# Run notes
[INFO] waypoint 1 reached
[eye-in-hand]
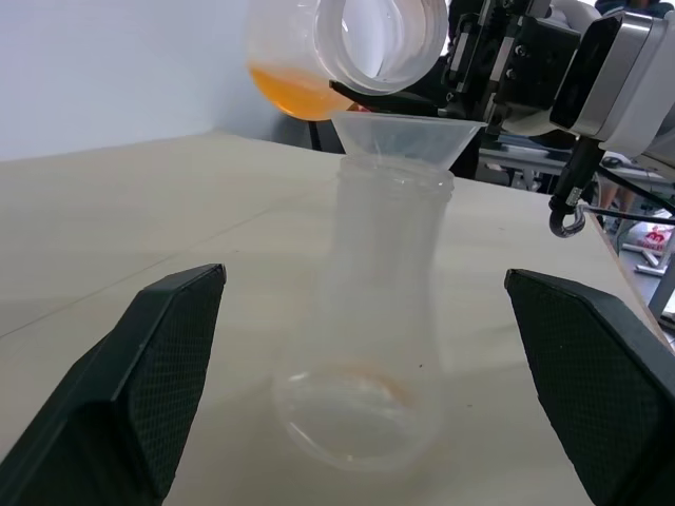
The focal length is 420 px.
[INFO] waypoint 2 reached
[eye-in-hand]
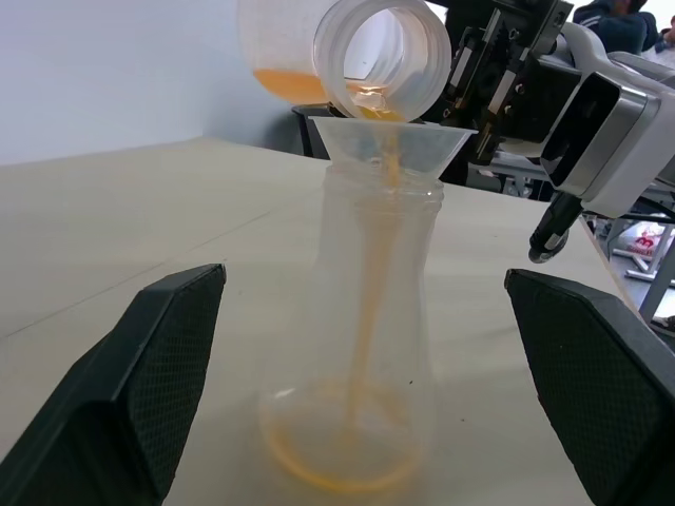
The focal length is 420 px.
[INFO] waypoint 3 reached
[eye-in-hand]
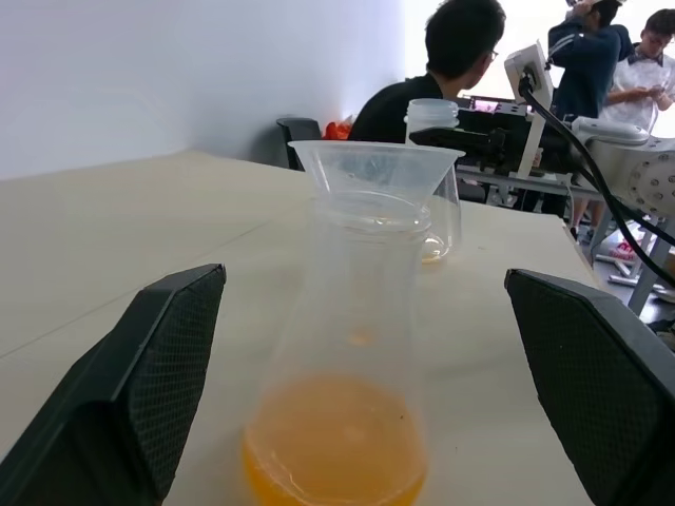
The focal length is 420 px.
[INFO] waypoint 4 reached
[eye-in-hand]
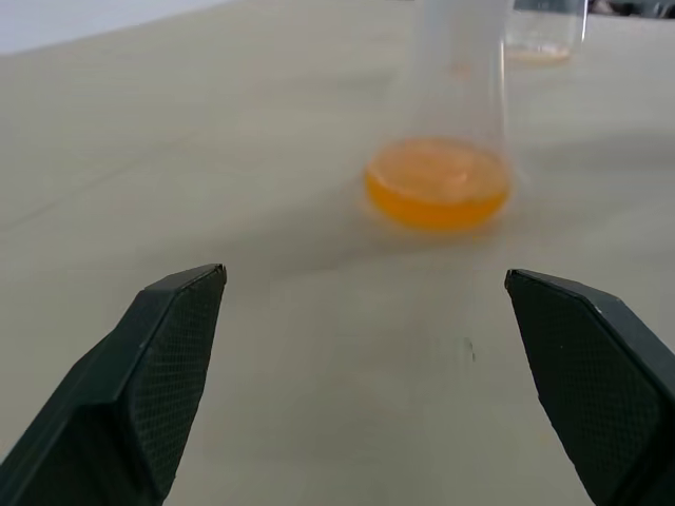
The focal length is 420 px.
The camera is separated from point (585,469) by 7.0 cm.
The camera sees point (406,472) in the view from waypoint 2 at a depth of 19.1 cm.
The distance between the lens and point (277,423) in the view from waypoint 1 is 19.6 cm.
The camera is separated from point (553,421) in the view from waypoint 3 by 7.8 cm.
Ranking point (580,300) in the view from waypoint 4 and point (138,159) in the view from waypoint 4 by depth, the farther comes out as point (138,159) in the view from waypoint 4.
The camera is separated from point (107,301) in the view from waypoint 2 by 29.5 cm.
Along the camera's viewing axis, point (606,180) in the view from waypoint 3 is 34.3 cm out.
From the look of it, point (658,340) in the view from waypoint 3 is 6.4 cm from the camera.
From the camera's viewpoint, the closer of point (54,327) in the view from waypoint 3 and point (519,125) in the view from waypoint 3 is point (54,327) in the view from waypoint 3.
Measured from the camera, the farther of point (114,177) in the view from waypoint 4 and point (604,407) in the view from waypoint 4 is point (114,177) in the view from waypoint 4.
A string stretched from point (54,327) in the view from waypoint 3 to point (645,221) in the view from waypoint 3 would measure 44.6 cm.
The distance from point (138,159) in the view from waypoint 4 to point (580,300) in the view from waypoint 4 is 28.5 cm.
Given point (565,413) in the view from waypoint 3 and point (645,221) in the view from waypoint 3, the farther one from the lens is point (645,221) in the view from waypoint 3.
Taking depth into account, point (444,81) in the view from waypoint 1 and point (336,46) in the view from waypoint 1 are 5.6 cm apart.
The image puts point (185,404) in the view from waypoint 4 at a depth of 7.6 cm.
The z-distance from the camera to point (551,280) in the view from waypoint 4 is 8.6 cm.
